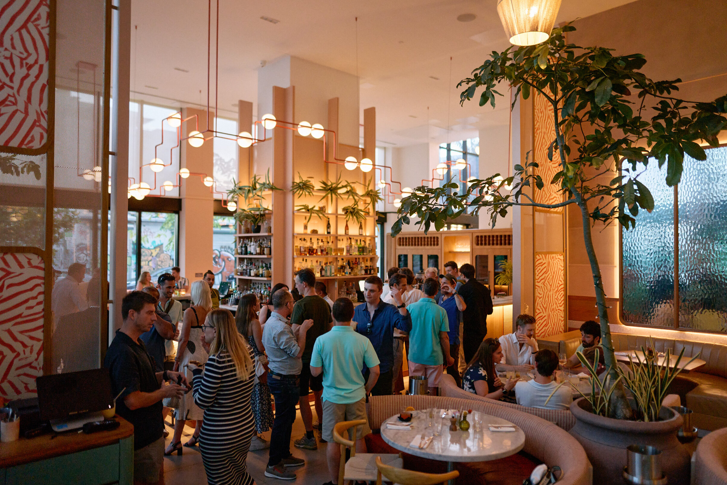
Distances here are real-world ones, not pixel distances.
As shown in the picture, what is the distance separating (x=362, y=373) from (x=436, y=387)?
49.8 inches

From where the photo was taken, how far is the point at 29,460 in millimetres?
2322

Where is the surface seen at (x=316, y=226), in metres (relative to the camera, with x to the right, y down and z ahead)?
(-0.89, -0.31, 9.50)

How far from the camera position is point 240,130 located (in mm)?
9410

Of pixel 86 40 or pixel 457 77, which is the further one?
pixel 457 77

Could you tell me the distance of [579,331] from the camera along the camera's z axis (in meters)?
7.67

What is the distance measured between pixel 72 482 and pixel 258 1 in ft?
21.9

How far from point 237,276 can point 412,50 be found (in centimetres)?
534

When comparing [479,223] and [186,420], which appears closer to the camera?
[186,420]

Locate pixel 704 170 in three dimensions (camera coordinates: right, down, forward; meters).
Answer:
(4.54, -0.95, 6.66)

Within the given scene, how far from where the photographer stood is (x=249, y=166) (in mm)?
9679

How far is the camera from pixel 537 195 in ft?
23.7

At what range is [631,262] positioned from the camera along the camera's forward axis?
7.28 meters

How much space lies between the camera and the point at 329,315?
5.04 m

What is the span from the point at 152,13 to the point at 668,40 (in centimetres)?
742

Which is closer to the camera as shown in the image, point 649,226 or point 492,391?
point 492,391

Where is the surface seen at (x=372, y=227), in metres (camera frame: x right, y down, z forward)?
(0.18, -0.30, 10.31)

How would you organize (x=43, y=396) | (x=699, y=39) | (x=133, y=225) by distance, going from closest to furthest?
1. (x=43, y=396)
2. (x=699, y=39)
3. (x=133, y=225)

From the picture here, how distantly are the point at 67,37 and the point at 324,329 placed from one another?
313 centimetres

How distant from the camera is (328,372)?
3695 millimetres

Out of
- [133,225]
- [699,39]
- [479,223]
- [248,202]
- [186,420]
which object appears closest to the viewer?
[186,420]

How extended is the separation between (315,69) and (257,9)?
7.45 feet

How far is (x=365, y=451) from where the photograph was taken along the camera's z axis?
373cm
